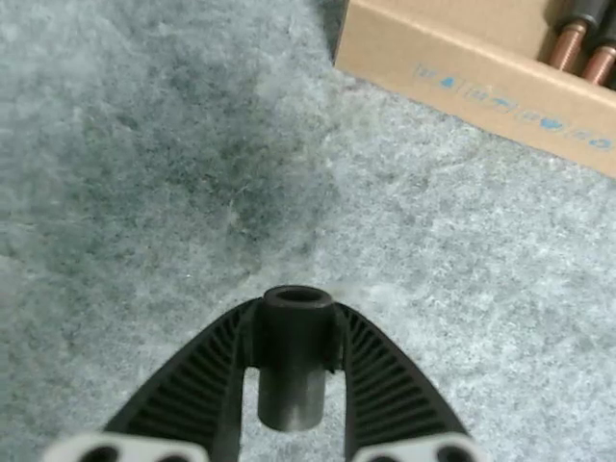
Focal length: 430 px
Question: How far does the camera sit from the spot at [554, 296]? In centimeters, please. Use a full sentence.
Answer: The spot at [554, 296] has a depth from the camera of 19.2 cm.

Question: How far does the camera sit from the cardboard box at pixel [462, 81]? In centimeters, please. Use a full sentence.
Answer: The cardboard box at pixel [462, 81] has a depth from the camera of 16.8 cm.

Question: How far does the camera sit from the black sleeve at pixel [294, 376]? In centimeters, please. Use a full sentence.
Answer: The black sleeve at pixel [294, 376] has a depth from the camera of 11.7 cm.

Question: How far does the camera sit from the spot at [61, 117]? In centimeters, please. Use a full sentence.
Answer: The spot at [61, 117] has a depth from the camera of 18.1 cm.

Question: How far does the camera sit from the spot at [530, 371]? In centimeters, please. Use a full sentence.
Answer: The spot at [530, 371] has a depth from the camera of 18.8 cm.

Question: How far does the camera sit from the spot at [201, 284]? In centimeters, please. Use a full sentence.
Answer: The spot at [201, 284] has a depth from the camera of 17.9 cm.

